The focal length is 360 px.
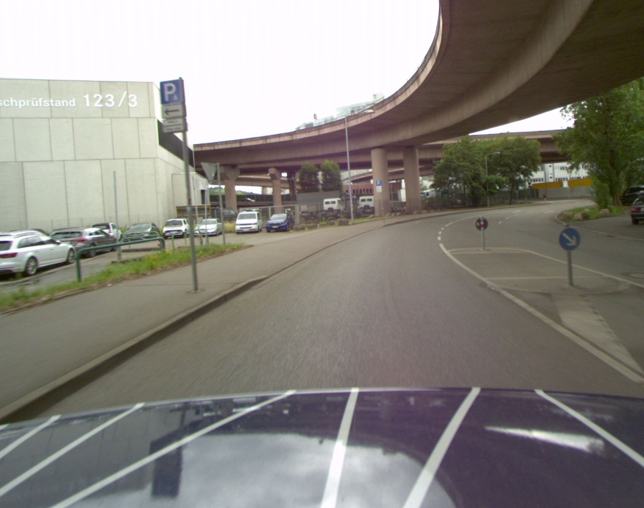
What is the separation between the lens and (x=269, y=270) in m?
9.43

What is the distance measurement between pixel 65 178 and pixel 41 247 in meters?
29.8

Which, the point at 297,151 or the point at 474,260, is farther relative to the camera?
the point at 297,151

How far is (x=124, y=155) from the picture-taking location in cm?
3905

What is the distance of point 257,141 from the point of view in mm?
56168

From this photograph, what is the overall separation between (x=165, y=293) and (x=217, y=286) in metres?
0.96

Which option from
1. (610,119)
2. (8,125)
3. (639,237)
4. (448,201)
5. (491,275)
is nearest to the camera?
(491,275)

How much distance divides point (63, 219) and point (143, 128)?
12.2 m

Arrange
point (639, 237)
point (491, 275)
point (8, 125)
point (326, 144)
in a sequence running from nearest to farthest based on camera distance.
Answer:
point (491, 275)
point (639, 237)
point (8, 125)
point (326, 144)

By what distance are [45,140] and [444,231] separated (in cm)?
4037

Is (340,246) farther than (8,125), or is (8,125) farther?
(8,125)

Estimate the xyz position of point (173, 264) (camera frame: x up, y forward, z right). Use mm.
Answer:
(-233, 10126, -3914)

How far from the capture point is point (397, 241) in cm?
1547

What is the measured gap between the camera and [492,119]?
26.7m

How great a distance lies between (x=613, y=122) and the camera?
2768 centimetres

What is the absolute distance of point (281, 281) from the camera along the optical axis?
328 inches

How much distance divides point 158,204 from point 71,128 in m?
11.2

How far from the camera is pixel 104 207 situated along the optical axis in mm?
39426

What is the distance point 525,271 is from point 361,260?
4.43 metres

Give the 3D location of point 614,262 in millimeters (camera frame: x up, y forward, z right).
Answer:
(-244, 8719, 7623)

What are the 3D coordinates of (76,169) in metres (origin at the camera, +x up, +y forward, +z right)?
(8.85, 38.57, -24.96)

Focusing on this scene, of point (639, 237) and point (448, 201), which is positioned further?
point (448, 201)

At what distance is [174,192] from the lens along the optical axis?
4553 cm
